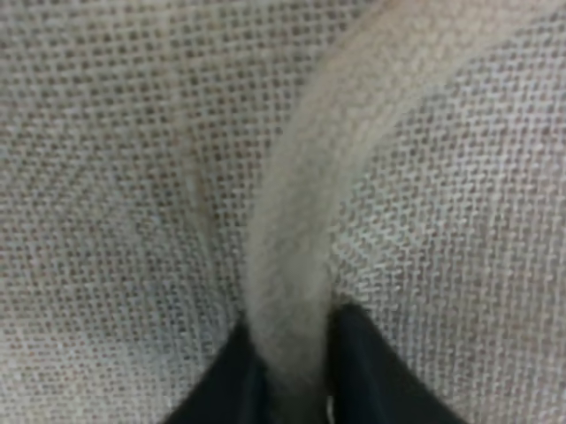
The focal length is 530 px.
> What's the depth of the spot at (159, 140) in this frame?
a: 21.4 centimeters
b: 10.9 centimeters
b
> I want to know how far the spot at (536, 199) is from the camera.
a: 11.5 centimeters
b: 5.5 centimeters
a
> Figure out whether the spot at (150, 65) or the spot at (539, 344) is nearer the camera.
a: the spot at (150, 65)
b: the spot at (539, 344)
a
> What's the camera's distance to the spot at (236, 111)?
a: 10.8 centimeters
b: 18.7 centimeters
a
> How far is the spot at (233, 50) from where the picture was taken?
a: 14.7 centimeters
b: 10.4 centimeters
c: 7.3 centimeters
b
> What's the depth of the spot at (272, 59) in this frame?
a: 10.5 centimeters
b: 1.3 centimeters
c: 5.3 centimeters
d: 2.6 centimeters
a
